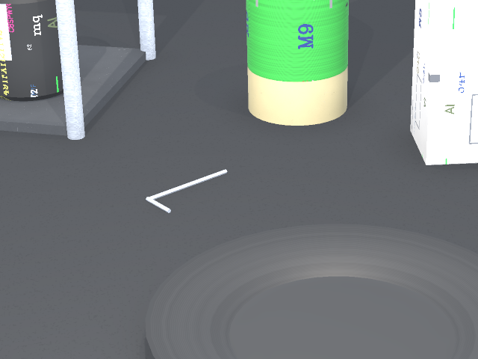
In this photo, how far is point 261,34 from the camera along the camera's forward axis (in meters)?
1.048

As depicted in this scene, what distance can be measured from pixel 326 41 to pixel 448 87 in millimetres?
129

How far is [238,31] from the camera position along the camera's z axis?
1301 mm

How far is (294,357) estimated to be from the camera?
0.739 m

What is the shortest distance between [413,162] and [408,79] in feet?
0.613

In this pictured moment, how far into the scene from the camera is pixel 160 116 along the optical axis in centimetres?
109.5

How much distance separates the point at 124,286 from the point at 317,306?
13.2 centimetres

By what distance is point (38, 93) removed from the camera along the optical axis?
1104 millimetres

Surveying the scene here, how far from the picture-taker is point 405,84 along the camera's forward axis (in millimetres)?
1151

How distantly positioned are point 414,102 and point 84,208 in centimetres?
28.9

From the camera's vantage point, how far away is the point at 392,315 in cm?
77.9

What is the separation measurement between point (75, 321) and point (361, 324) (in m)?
0.181

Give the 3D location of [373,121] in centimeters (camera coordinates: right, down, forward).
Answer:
(11.7, -5.0, 107.3)

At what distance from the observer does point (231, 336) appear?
762mm

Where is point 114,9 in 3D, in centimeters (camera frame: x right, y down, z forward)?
(-13.8, -18.9, 138.1)

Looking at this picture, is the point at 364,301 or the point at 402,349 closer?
the point at 402,349

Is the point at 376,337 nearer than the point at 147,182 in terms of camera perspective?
Yes

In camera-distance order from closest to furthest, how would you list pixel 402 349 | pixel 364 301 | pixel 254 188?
pixel 402 349 → pixel 364 301 → pixel 254 188

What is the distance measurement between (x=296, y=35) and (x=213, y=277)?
0.297m

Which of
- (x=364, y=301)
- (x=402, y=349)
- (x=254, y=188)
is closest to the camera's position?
(x=402, y=349)

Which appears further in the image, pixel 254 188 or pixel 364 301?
pixel 254 188

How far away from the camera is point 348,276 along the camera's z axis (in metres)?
0.825

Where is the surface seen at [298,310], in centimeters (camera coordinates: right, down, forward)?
(3.8, 8.3, 78.8)
